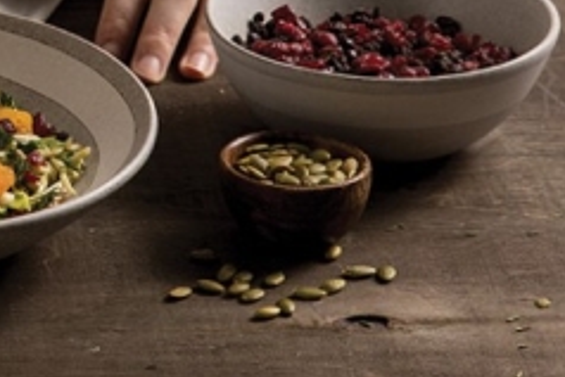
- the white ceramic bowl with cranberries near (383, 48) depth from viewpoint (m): 1.35
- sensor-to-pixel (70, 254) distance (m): 1.25
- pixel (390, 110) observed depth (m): 1.29
